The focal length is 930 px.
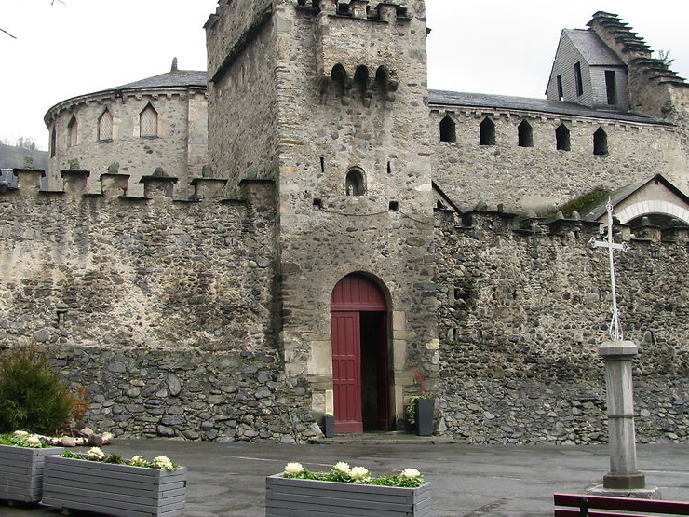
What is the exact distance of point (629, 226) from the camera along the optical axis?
1025 inches

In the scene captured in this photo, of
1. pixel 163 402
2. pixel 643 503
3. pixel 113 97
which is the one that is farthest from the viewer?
pixel 113 97

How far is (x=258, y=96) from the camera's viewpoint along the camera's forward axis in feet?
73.6

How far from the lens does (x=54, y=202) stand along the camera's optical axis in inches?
772

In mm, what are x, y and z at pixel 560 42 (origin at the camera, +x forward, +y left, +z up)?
(43839, -10256, 10279)

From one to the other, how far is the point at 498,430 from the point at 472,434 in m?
0.87

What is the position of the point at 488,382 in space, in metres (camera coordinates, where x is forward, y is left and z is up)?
(22.77, -3.52, -3.02)

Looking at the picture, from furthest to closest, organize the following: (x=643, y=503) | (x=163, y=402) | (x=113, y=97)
1. (x=113, y=97)
2. (x=163, y=402)
3. (x=643, y=503)

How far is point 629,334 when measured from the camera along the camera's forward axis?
25398 millimetres

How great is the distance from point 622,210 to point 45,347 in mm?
20601

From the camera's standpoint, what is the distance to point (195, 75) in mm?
36709

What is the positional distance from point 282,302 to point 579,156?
19.0 meters

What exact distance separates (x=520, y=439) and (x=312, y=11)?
11201 mm

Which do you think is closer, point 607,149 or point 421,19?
point 421,19

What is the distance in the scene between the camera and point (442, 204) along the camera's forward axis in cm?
2845

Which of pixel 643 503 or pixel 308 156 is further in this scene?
pixel 308 156

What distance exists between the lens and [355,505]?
9.24 meters

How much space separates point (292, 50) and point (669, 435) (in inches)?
557

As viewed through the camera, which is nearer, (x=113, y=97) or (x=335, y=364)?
(x=335, y=364)

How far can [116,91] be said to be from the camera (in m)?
33.9

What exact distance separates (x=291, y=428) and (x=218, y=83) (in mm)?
10746

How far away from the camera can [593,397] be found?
2411 cm

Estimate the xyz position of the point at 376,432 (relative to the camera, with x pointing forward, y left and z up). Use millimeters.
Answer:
(20975, -722, -3901)
